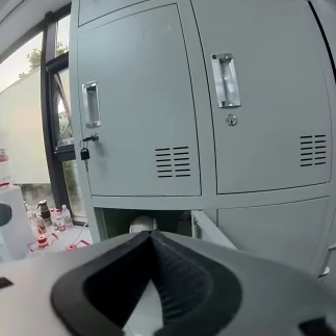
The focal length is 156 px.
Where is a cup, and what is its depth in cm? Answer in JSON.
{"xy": [140, 224], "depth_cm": 42.3}
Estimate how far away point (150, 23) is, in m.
0.283
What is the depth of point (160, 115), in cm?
30.4
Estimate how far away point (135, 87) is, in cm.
30.9
